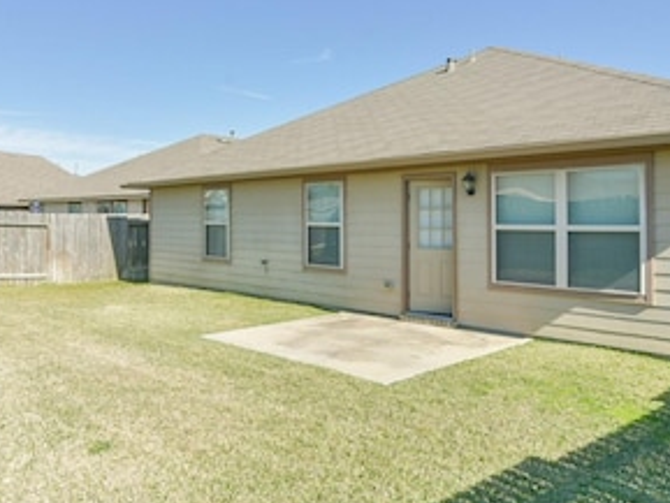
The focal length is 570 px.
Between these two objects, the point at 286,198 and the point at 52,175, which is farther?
the point at 52,175

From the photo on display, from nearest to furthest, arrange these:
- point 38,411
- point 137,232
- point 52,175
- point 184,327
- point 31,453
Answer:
point 31,453
point 38,411
point 184,327
point 137,232
point 52,175

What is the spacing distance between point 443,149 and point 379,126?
2533mm

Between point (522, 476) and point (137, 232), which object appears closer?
point (522, 476)

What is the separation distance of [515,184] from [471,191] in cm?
62

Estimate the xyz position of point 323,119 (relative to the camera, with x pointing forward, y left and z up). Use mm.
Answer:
(12380, 331, 2926)

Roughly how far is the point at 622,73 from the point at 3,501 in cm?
948

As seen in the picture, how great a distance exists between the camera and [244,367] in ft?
20.1

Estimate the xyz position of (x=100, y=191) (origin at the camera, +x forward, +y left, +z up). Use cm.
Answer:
(2066, 897, 233)

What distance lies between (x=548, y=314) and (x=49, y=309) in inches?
318

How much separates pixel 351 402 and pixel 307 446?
3.59ft

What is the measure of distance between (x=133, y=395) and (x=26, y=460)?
1.46 m

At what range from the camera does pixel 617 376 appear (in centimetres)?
631

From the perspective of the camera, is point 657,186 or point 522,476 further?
point 657,186

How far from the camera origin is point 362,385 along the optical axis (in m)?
5.63

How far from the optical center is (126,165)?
23196mm

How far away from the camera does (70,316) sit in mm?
9092

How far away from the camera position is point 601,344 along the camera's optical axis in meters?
7.58

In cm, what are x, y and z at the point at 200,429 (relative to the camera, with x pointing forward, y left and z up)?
(427, 103, -131)

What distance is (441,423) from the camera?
4665 mm

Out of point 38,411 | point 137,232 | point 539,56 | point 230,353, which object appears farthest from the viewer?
point 137,232

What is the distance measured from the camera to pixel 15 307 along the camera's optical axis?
9.97 metres

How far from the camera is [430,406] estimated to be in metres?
5.06
